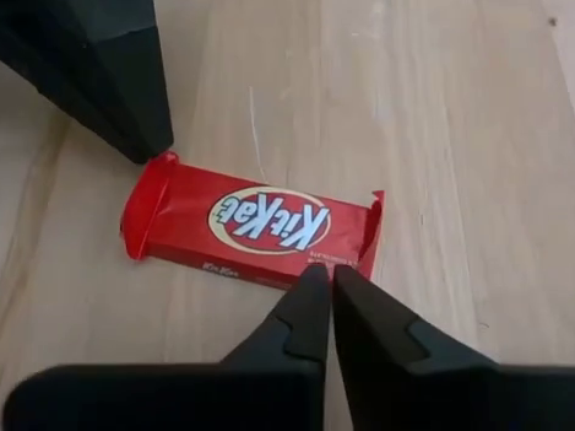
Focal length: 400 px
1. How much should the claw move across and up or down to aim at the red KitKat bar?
Needs 2.9 centimetres left and 0.9 centimetres up to point at the red KitKat bar.
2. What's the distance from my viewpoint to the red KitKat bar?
Somewhere near 11.9 centimetres.
